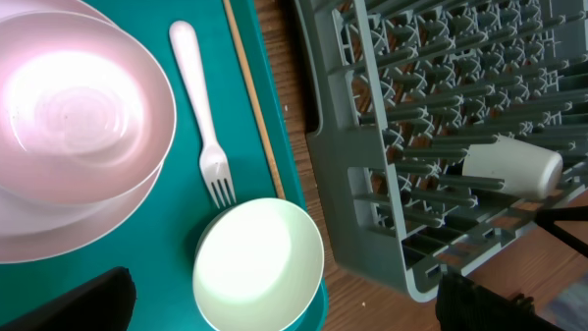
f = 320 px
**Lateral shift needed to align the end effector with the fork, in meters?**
0.065 m left

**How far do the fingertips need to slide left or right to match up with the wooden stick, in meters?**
0.008 m left

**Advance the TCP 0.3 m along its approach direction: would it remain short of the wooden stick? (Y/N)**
N

